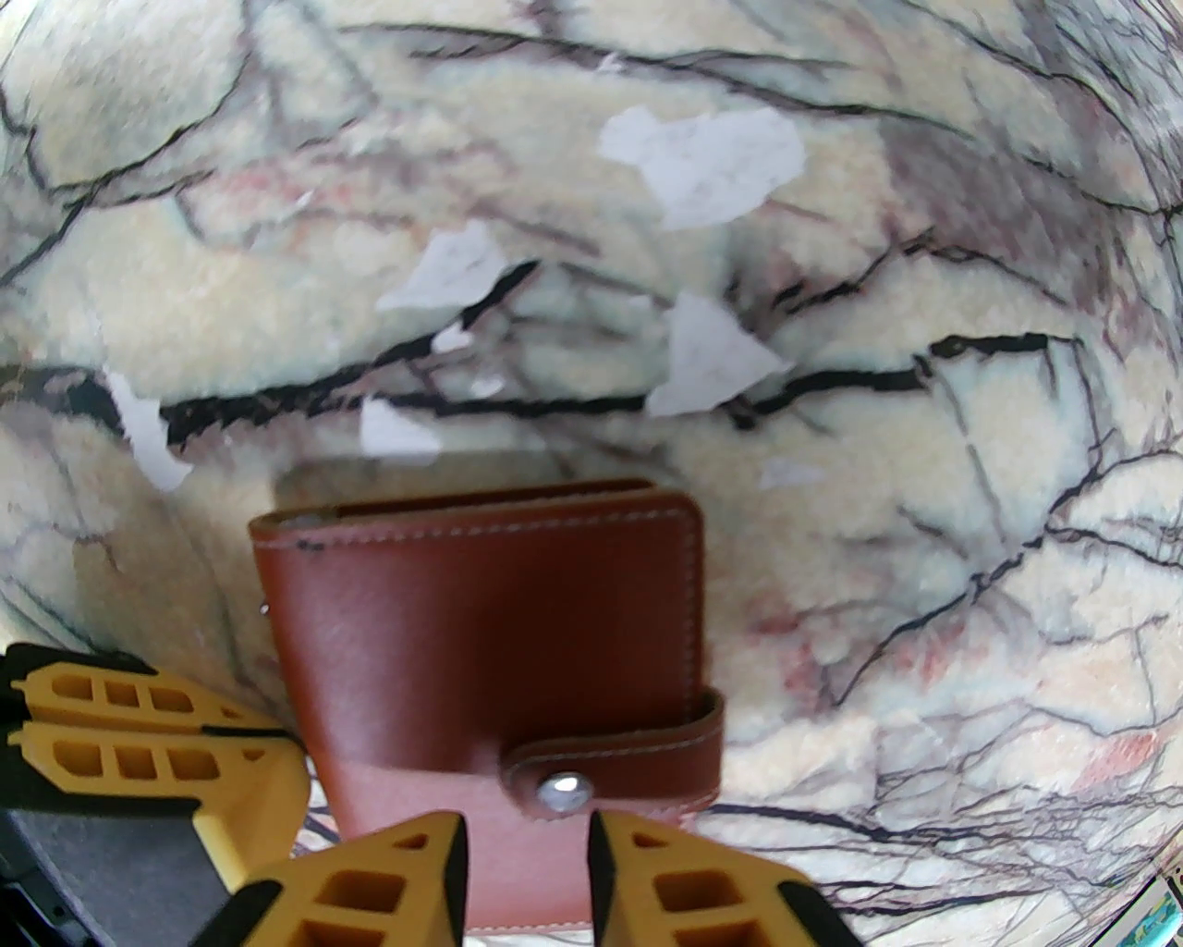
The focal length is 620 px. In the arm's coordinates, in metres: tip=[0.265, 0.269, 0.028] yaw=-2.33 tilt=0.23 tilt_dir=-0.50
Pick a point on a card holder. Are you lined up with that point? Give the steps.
Card holder: pixel (499, 639)
Where the gripper would land: (550, 753)
Error right in the image ≈ -0.009 m
Error up in the image ≈ 0.021 m
Image right, in the arm's axes = (cos(yaw), sin(yaw)) = (cos(-2.33), sin(-2.33)) = (-0.688, -0.725)
Image up, in the arm's axes = (-sin(yaw), cos(yaw)) = (0.725, -0.688)
Move = error right * image right + error up * image up = -0.009 * (-0.688, -0.725) + 0.021 * (0.725, -0.688) = (0.021, -0.008) m
Target = tip + move = (0.265, 0.269) + (0.021, -0.008) = (0.286, 0.261) m
Length of the move = sqrt(0.021^2 + (-0.008)^2) = 0.022 m
Lined up (within 0.02 m)? 0.022 >= 0.02, so no
